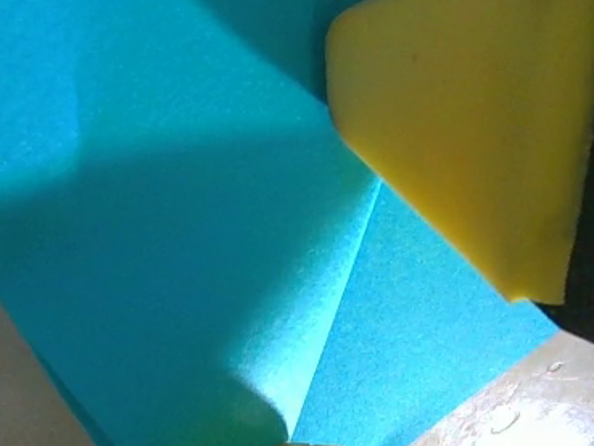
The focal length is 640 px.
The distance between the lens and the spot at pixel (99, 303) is 8 cm.
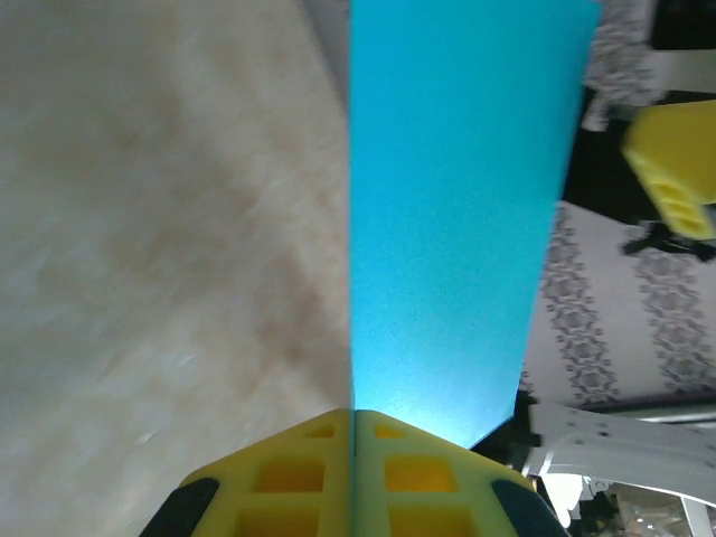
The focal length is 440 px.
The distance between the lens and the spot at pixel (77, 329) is 23 cm.
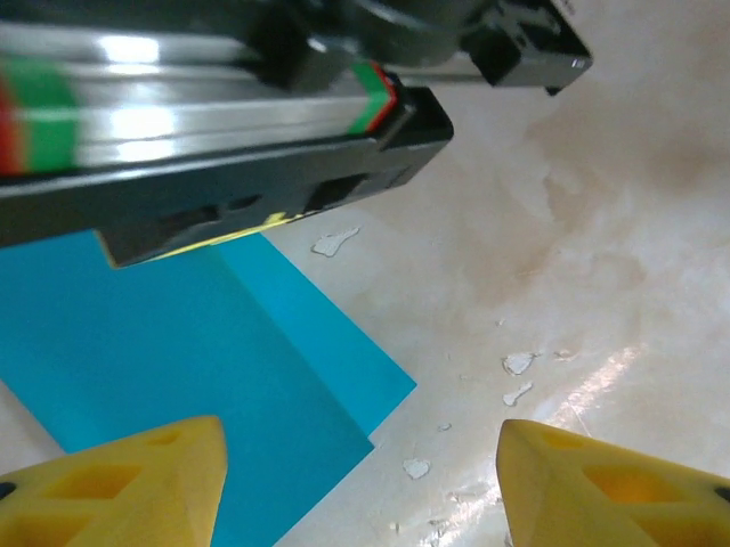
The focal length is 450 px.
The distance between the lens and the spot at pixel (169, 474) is 7 cm.
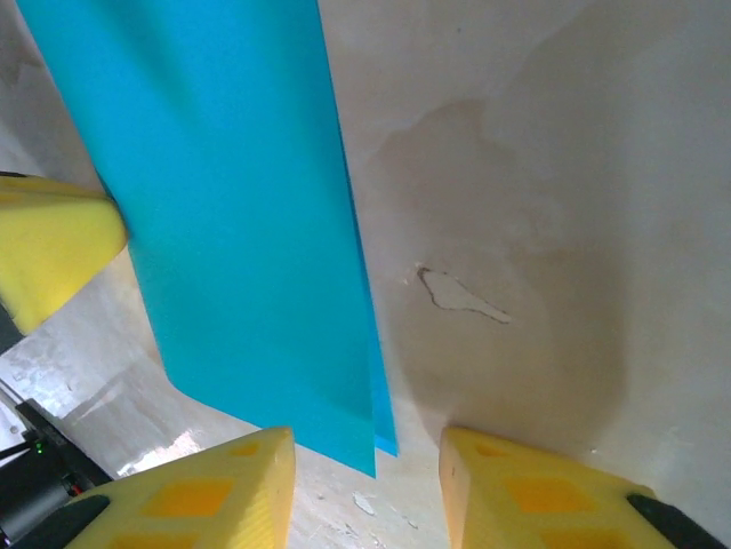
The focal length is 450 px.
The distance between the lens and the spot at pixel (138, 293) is 16 cm.
